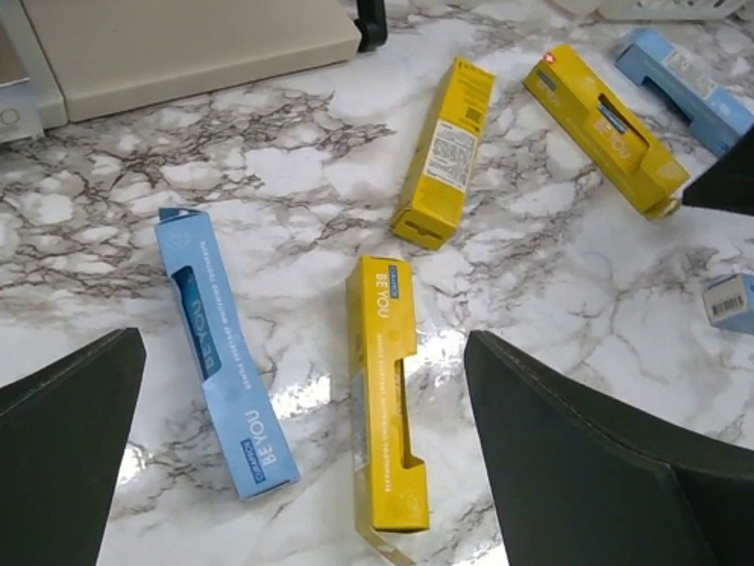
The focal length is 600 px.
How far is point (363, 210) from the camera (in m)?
0.432
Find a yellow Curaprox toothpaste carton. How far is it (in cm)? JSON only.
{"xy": [434, 190], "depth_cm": 41.4}
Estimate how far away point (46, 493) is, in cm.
10.1
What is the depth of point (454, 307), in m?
0.419
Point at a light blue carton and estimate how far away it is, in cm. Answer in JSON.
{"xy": [260, 459], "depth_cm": 30.2}
